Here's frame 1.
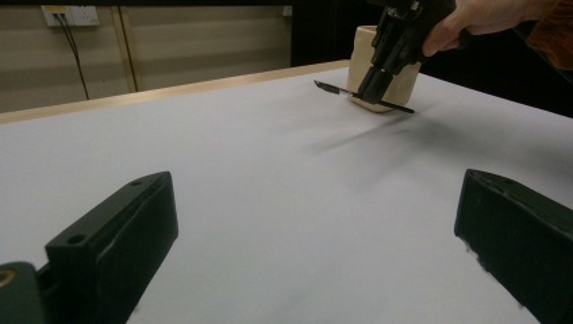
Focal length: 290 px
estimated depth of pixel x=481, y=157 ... 0.357 m
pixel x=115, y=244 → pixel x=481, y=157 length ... 0.404 m
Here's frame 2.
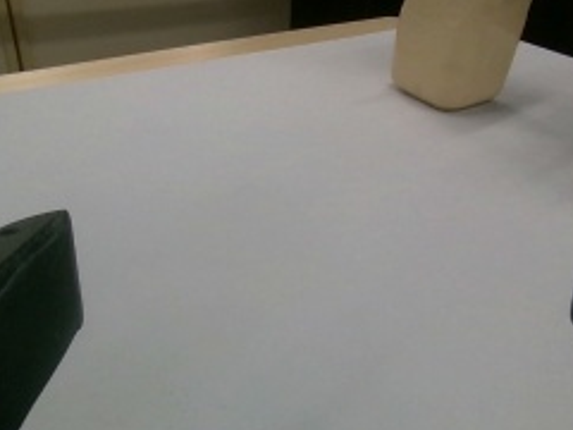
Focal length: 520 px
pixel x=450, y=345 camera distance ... 0.231 m
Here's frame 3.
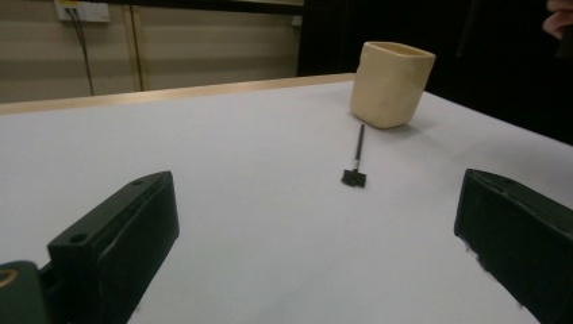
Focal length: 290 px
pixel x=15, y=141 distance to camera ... 0.295 m
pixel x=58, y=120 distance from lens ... 0.339 m
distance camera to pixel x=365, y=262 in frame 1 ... 0.214 m
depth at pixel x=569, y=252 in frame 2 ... 0.296 m
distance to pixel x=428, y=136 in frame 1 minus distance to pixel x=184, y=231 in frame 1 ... 0.165 m
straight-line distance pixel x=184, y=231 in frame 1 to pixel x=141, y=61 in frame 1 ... 1.422 m
